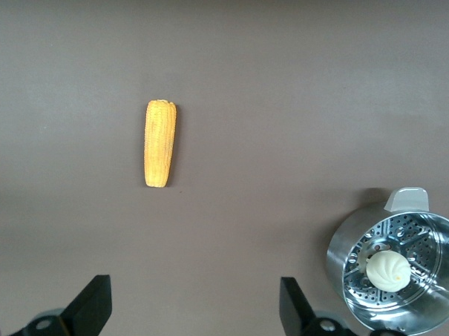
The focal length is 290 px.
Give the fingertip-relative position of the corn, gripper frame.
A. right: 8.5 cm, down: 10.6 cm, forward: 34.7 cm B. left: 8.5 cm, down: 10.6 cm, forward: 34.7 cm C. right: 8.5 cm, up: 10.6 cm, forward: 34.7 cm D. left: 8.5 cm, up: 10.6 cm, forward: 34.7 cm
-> D
